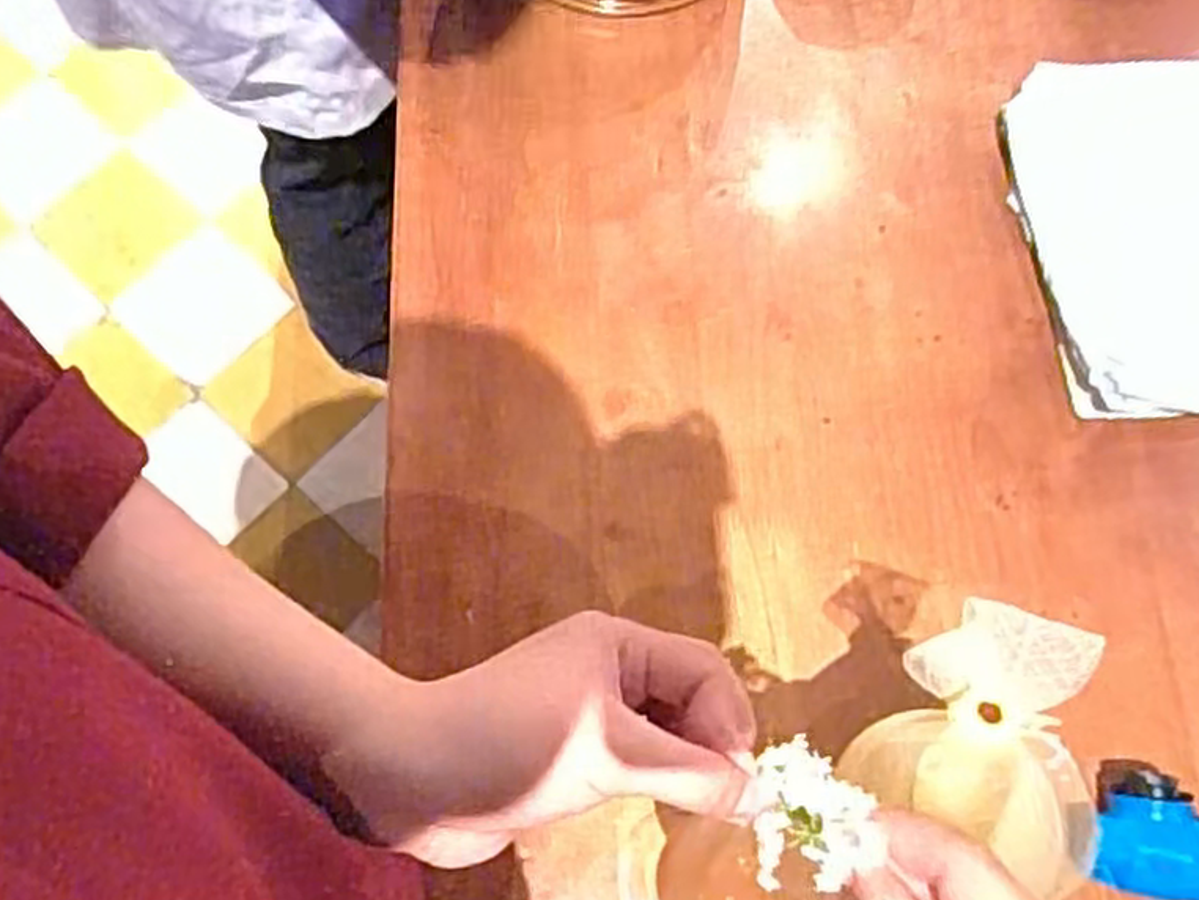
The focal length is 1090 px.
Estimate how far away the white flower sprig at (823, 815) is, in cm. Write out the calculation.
Edges: (816, 751), (816, 892)
Real span ≈ 4.3 cm
Apparent span = 892 - 751 = 141 px
Distance from the camera = focal length × real span / apparent span = 1090 × 4.3 / 141 = 33.2 cm
